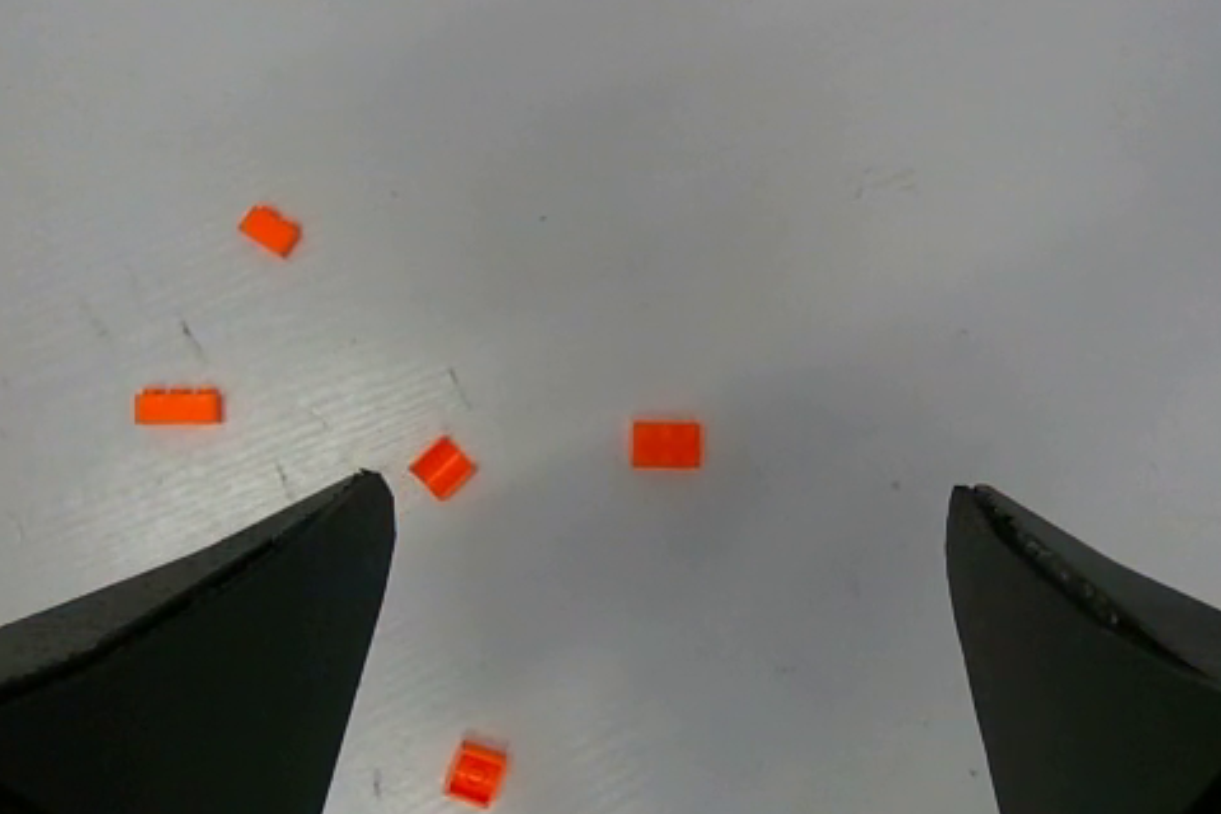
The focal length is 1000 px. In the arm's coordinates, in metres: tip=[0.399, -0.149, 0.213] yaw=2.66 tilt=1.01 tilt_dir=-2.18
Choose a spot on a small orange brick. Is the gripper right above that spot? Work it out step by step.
Small orange brick: pixel (446, 464)
Going straight down, the gripper lands at: (578, 498)
Gap right in the image ~ -0.044 m
Gap up in the image ~ 0.011 m
Image right, in the arm's axes = (cos(yaw), sin(yaw)) = (cos(2.66), sin(2.66)) = (-0.886, 0.463)
Image up, in the arm's axes = (-sin(yaw), cos(yaw)) = (-0.463, -0.886)
Move = gap right * image right + gap up * image up = -0.044 * (-0.886, 0.463) + 0.011 * (-0.463, -0.886) = (0.034, -0.030) m
Target = tip + move = (0.399, -0.149) + (0.034, -0.030) = (0.433, -0.179) m
Distance to move = sqrt(0.034**2 + (-0.030)**2) = 0.045 m
Lined up (within 0.02 m)? 0.045 >= 0.02, so no
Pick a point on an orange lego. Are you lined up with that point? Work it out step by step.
Orange lego: pixel (158, 405)
Going straight down, the gripper lands at: (578, 498)
Gap right in the image ~ -0.134 m
Gap up in the image ~ 0.028 m
Image right, in the arm's axes = (cos(yaw), sin(yaw)) = (cos(2.66), sin(2.66)) = (-0.886, 0.463)
Image up, in the arm's axes = (-sin(yaw), cos(yaw)) = (-0.463, -0.886)
Move = gap right * image right + gap up * image up = -0.134 * (-0.886, 0.463) + 0.028 * (-0.463, -0.886) = (0.106, -0.087) m
Target = tip + move = (0.399, -0.149) + (0.106, -0.087) = (0.505, -0.236) m
Distance to move = sqrt(0.106**2 + (-0.087)**2) = 0.137 m
Lined up (within 0.02 m)? 0.137 >= 0.02, so no
